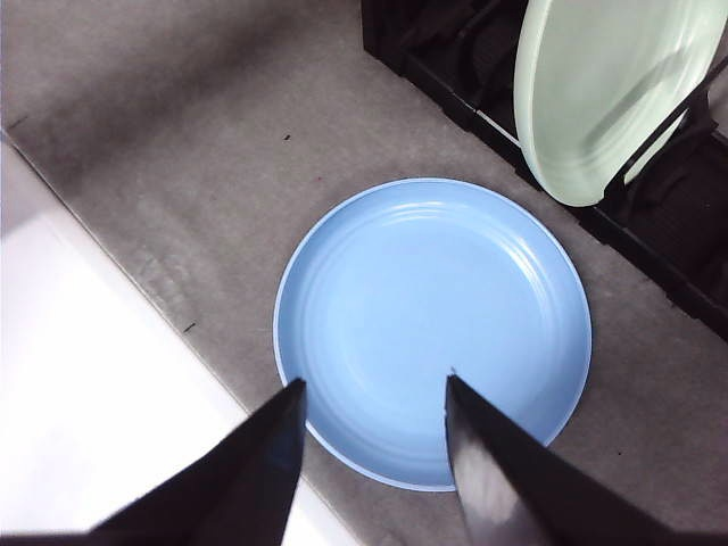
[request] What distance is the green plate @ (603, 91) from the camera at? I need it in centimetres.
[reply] 33.7 centimetres
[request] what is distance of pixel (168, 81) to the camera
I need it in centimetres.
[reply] 40.6 centimetres
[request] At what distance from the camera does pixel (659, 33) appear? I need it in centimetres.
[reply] 34.3 centimetres
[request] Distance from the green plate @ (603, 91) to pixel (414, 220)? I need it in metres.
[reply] 0.148 metres
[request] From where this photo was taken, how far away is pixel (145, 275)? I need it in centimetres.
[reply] 36.1 centimetres
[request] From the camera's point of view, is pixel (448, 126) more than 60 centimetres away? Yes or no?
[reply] no
